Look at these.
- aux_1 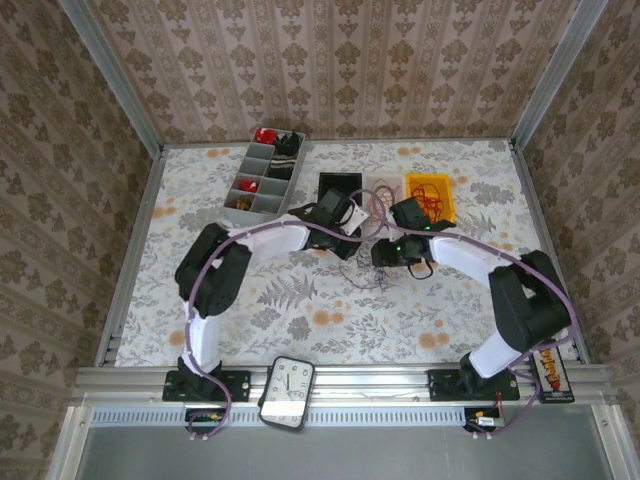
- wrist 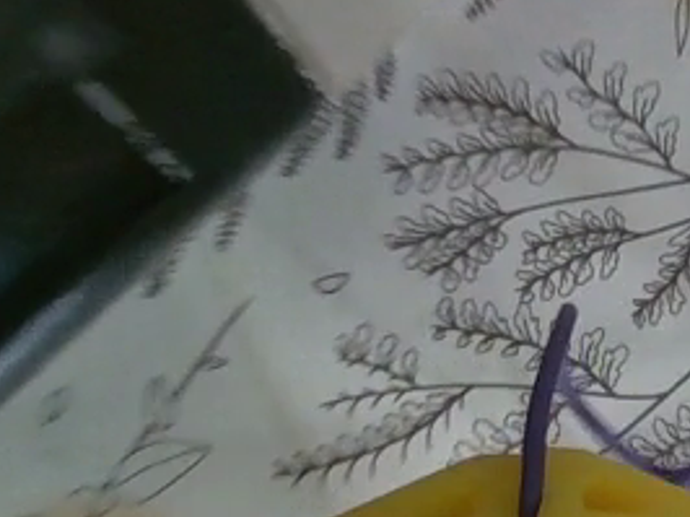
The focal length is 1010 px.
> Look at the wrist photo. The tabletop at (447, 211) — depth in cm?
The camera sees the tabletop at (447, 211) at a depth of 13.4 centimetres.
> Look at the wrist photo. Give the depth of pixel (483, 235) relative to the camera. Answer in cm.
The camera sees pixel (483, 235) at a depth of 13.4 centimetres.
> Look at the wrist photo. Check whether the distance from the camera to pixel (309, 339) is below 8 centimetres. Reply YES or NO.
NO
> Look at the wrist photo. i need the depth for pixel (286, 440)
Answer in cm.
Pixel (286, 440) is at a depth of 13.4 centimetres.
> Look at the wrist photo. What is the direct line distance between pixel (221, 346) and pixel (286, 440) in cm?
Going straight from pixel (221, 346) to pixel (286, 440) covers 1.4 centimetres.
